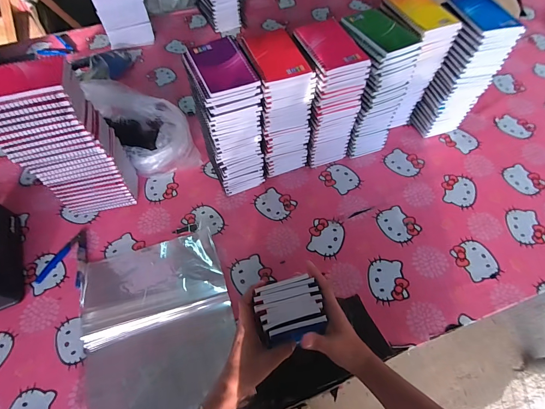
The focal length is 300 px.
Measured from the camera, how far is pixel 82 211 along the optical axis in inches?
26.47

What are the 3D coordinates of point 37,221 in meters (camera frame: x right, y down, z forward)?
(-0.526, 0.040, 0.679)

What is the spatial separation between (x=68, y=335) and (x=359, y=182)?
65.6 centimetres

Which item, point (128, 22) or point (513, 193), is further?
point (128, 22)

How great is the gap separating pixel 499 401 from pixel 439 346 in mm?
292

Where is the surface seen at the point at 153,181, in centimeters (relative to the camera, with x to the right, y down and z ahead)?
(-28.0, -5.3, 71.5)

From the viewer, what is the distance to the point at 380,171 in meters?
0.719

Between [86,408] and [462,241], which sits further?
[462,241]

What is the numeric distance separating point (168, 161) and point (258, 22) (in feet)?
2.206

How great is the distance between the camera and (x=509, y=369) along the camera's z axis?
52.28 inches

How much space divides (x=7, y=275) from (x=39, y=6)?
2356mm

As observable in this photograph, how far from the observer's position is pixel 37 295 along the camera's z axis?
577 millimetres

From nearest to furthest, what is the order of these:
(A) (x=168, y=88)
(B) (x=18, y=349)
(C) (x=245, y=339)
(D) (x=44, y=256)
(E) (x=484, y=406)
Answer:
(C) (x=245, y=339) < (B) (x=18, y=349) < (D) (x=44, y=256) < (A) (x=168, y=88) < (E) (x=484, y=406)

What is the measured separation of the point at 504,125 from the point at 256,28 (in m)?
0.804

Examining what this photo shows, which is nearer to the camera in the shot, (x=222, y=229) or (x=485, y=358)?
(x=222, y=229)

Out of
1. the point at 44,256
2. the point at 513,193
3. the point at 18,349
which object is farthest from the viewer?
the point at 513,193

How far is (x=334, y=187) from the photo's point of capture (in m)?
0.699

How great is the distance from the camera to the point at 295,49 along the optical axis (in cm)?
54.1

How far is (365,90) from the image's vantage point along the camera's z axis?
0.584 m

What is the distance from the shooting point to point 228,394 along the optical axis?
15.77 inches

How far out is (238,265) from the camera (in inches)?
23.60

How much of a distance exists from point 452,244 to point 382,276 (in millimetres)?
169

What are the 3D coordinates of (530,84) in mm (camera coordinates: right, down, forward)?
(737, -341, 889)
